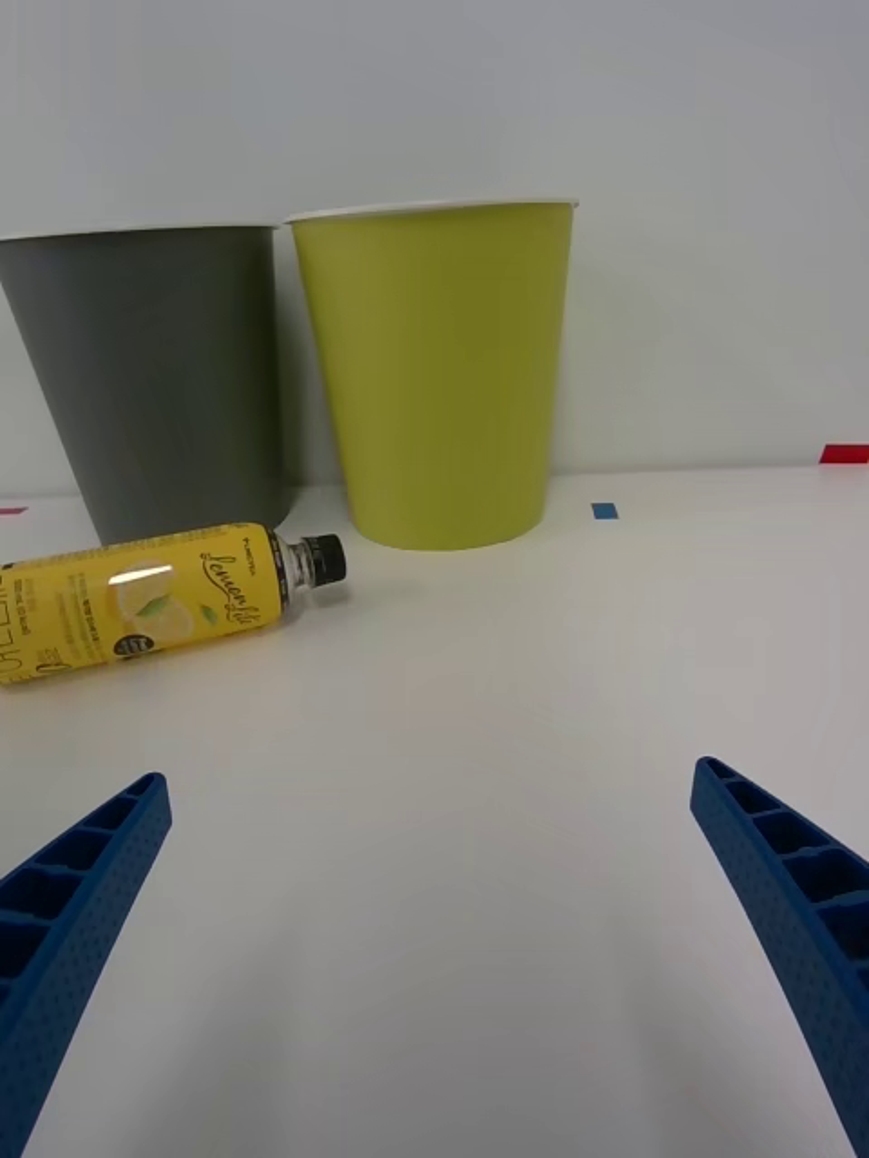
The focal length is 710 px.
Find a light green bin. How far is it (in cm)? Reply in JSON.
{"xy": [440, 382], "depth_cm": 46.4}
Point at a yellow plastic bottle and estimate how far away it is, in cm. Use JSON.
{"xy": [152, 597], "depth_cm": 38.2}
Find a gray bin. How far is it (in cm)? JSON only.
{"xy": [152, 382], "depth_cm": 48.0}
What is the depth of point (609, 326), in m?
0.626
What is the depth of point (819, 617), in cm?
40.9
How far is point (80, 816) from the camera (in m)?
0.290
